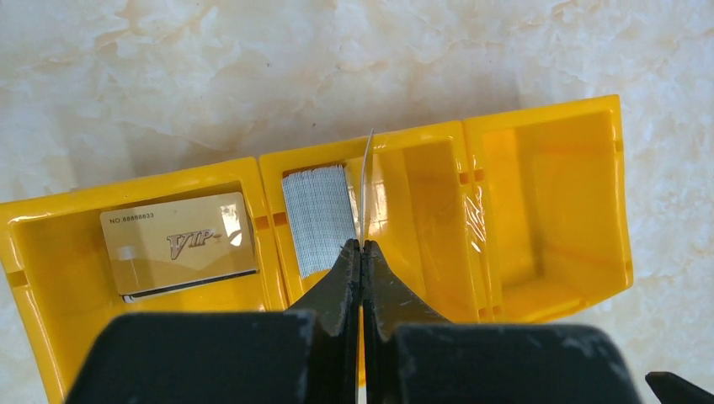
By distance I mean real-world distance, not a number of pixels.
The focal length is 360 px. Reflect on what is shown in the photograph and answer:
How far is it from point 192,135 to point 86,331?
133 millimetres

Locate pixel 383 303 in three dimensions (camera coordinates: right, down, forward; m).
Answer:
(0.005, 0.024, 0.085)

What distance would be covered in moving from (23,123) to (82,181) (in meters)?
0.047

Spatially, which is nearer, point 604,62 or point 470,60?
point 470,60

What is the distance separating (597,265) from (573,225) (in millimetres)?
35

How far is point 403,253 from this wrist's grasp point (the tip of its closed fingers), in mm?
153

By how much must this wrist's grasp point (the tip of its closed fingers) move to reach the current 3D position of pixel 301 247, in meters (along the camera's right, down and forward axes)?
(-0.032, 0.004, 0.040)

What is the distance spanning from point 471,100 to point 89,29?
10.78 inches

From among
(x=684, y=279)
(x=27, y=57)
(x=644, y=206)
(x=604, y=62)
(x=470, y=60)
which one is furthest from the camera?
(x=684, y=279)

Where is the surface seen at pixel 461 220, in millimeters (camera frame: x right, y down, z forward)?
(60, 12, 223)

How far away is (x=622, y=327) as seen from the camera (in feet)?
1.217

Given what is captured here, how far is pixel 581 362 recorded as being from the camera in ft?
0.102

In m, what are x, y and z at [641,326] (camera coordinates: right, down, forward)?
(0.293, 0.131, 0.378)

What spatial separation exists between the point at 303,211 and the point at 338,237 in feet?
0.076

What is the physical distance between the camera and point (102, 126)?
23.5 cm

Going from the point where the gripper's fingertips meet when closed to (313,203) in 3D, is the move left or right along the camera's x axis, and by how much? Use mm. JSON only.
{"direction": "left", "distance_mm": 26}

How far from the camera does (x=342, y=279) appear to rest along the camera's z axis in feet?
0.335

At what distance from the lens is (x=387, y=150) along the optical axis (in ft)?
0.679

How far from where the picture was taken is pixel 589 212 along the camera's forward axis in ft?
0.899

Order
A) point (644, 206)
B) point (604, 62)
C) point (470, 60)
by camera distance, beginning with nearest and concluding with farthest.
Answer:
point (470, 60) → point (604, 62) → point (644, 206)

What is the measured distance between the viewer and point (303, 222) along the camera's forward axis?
0.188 m

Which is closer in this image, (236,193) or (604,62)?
(236,193)

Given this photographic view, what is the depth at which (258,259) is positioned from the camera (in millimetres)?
195

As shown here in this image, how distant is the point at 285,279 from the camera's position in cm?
19.6

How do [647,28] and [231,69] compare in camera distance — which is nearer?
[231,69]

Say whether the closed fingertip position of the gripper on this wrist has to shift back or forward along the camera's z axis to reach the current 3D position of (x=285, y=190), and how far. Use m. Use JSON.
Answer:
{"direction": "forward", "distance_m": 0.035}

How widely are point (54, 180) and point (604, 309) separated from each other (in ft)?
1.565
